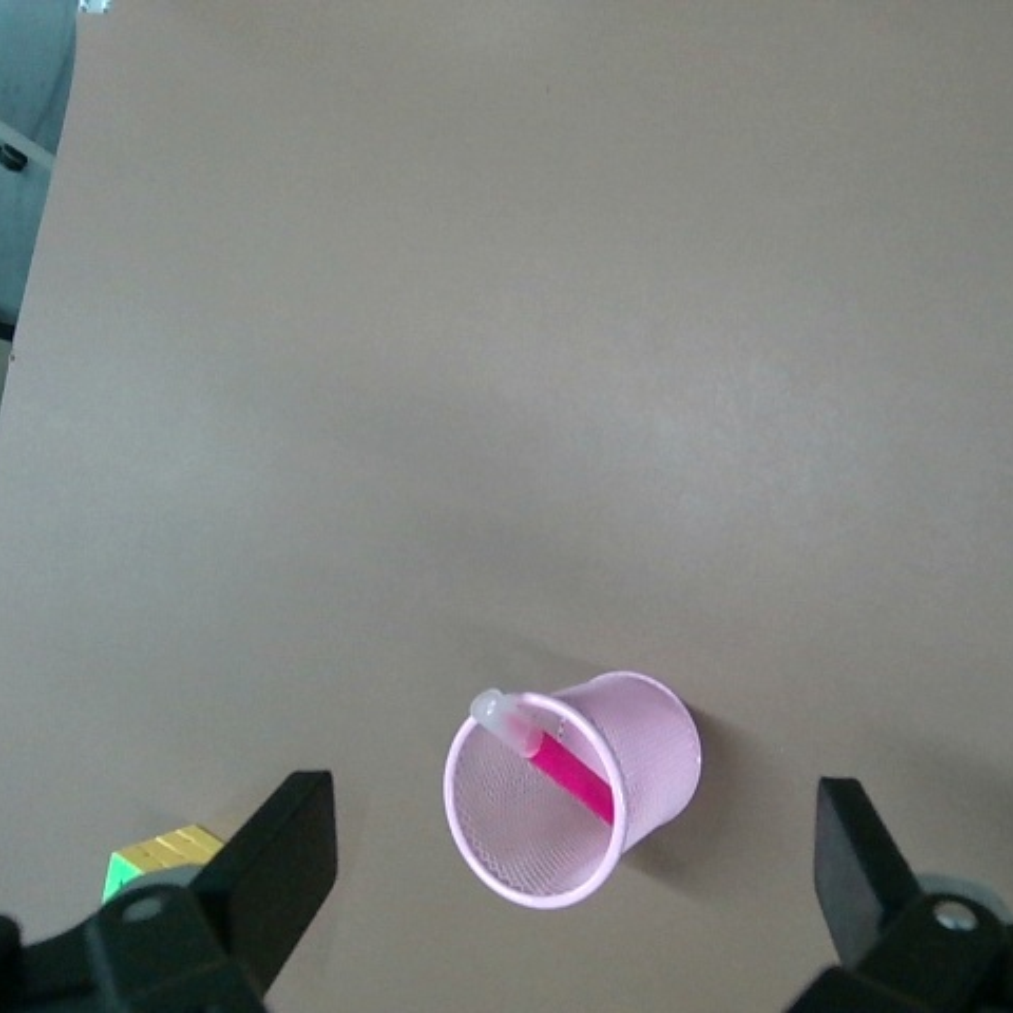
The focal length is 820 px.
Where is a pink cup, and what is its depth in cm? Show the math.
Location: (543, 853)
Edge pixels: (456, 843), (696, 727)
Size in pixels = sqrt((696 - 456)^2 + (843 - 727)^2) = 267 px
True size: about 12.9 cm
Distance from the camera = focal length * true size / size in pixels = 820 * 12.9 / 267 = 39.6 cm
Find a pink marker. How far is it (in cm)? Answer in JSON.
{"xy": [497, 708], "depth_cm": 34.1}
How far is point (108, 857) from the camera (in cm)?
61.5
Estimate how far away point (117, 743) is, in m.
0.62
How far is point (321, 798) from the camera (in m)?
0.15
